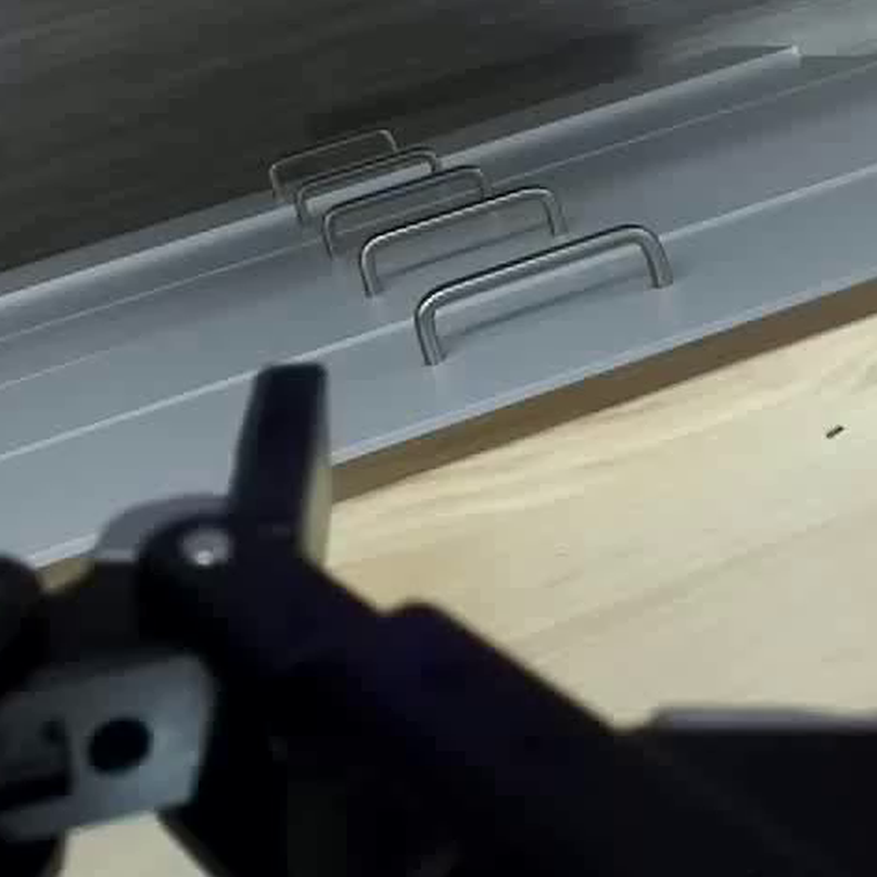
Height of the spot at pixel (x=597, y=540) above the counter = 0mm
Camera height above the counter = 407mm
